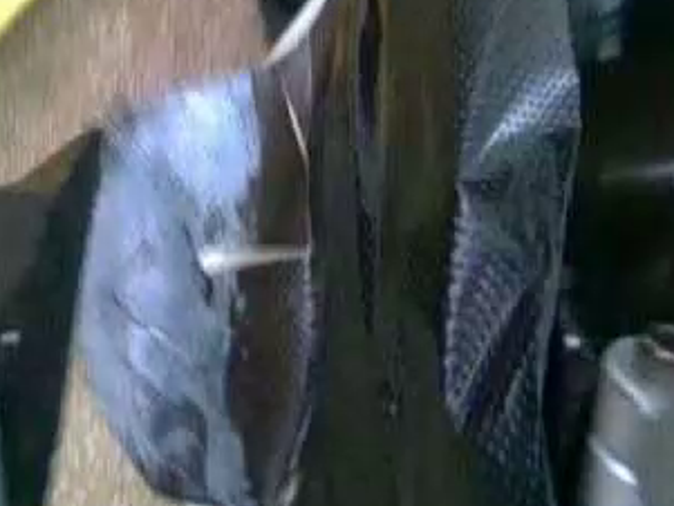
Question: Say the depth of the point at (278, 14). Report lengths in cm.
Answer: 41.2 centimetres

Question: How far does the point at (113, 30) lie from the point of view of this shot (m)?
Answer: 0.355 metres

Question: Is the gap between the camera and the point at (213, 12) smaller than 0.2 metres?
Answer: No

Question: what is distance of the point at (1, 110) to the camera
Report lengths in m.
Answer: 0.317 metres

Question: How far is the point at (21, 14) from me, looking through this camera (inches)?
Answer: 12.9 inches

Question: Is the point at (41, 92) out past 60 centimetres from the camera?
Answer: No

